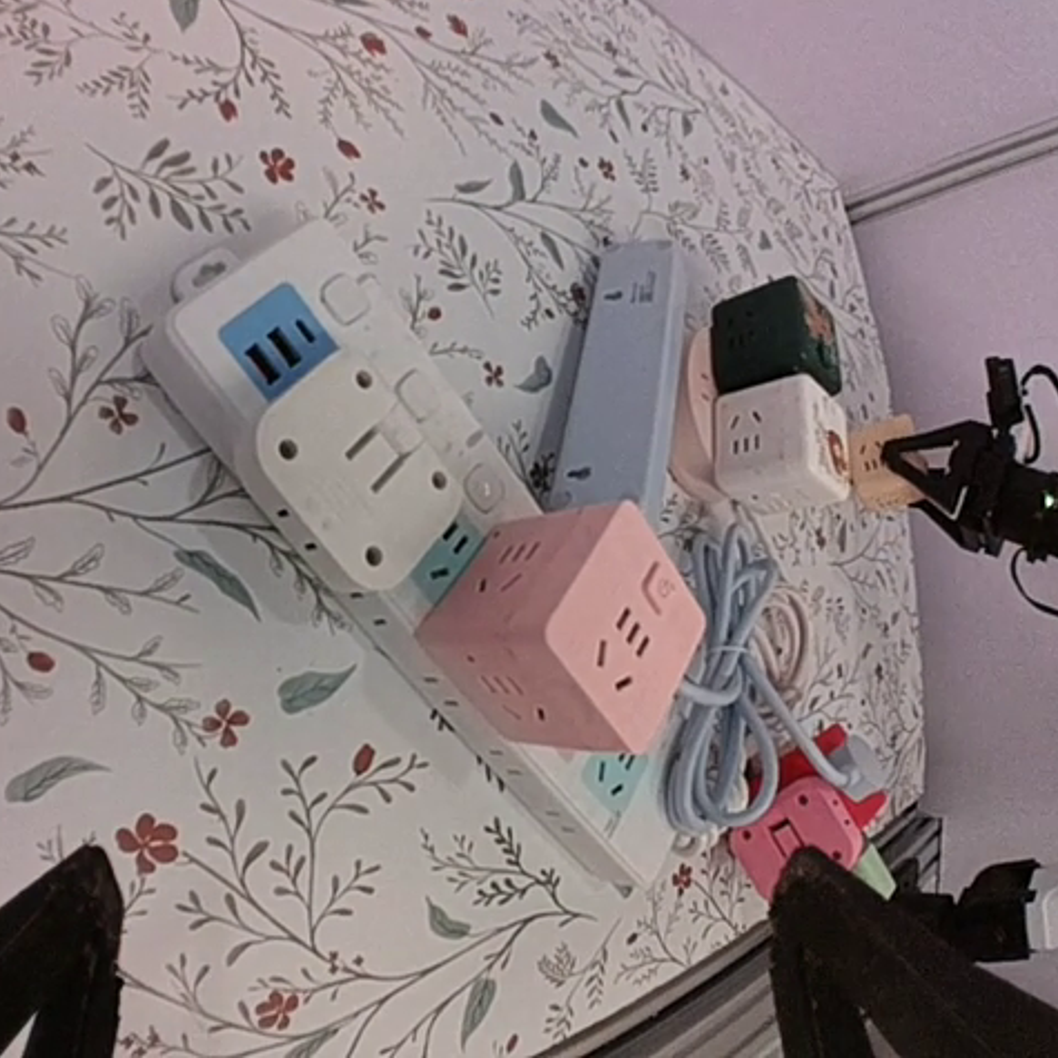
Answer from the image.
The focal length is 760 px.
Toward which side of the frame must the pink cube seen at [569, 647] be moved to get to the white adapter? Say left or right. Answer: left
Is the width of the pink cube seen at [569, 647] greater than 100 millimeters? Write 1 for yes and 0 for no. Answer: 0
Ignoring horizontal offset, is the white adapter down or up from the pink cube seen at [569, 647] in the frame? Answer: up
